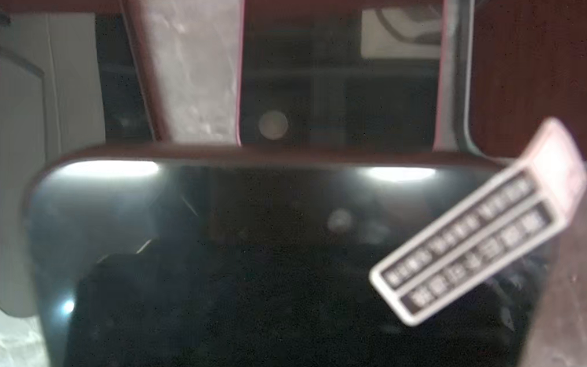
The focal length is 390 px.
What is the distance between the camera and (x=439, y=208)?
51mm

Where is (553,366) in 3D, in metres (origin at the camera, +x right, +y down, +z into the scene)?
(0.096, 0.064, 0.146)

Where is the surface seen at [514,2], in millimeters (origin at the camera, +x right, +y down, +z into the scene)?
(76, -58, 149)

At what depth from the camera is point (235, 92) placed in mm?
148

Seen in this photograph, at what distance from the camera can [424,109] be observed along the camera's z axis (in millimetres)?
144

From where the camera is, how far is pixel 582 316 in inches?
5.84

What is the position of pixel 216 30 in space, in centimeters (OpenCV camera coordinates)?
(-2.9, -5.2, 14.9)

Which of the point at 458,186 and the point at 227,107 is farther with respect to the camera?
the point at 227,107

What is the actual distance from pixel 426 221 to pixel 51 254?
51mm

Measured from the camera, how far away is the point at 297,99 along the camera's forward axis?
0.142 meters

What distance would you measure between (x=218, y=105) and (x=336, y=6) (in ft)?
0.171

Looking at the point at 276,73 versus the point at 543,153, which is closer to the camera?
the point at 543,153

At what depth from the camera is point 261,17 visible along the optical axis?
143 mm

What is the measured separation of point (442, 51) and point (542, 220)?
10.8 centimetres

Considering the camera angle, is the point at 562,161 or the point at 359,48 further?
the point at 359,48

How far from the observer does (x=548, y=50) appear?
14.8 cm

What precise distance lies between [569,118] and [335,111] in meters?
0.082

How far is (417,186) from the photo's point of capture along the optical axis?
51mm

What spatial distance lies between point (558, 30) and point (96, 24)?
0.527 feet

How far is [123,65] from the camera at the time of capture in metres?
0.139

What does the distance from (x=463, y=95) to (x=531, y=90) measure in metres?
0.023
